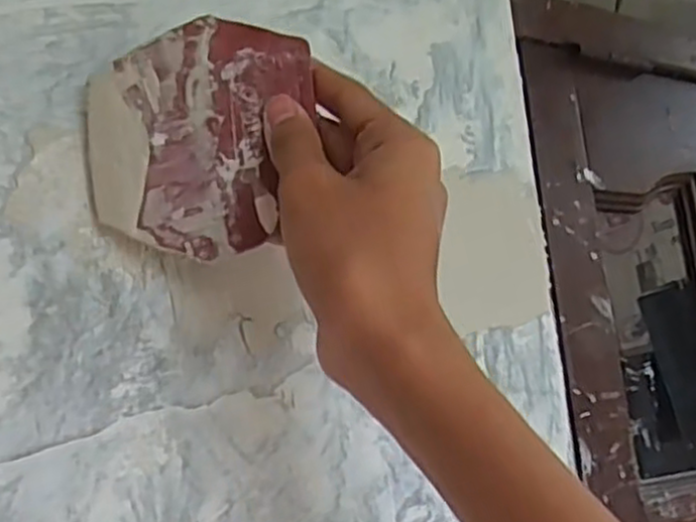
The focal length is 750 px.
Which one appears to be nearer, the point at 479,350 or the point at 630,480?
the point at 479,350

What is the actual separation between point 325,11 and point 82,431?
0.241 m

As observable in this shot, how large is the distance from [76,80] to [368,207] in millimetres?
152

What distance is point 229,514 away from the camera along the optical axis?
0.319 m

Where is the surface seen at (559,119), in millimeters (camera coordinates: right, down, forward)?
(148, -99, 526)

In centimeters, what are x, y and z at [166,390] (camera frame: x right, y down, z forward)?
(-7.6, 5.4, 31.8)

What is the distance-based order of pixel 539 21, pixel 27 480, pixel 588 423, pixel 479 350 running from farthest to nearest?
pixel 539 21, pixel 588 423, pixel 479 350, pixel 27 480

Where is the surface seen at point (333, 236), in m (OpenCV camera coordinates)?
(-0.005, -0.008, 0.254)

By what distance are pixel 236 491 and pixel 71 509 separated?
67 mm

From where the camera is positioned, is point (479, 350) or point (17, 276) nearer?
point (17, 276)

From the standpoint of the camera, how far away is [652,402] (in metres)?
0.528

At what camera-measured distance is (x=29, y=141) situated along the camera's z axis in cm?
31.2

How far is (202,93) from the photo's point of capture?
0.317 m

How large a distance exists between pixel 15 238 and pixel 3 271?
0.047 feet

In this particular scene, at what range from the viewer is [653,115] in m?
0.569

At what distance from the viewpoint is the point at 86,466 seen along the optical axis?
11.65 inches

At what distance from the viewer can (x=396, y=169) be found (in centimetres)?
27.1

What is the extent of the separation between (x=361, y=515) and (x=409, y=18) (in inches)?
10.55

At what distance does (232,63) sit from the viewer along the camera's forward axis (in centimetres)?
31.7

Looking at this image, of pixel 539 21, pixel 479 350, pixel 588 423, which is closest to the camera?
pixel 479 350

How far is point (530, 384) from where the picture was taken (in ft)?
1.359

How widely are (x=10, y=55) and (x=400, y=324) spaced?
0.664 ft

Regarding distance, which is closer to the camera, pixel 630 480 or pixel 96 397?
pixel 96 397
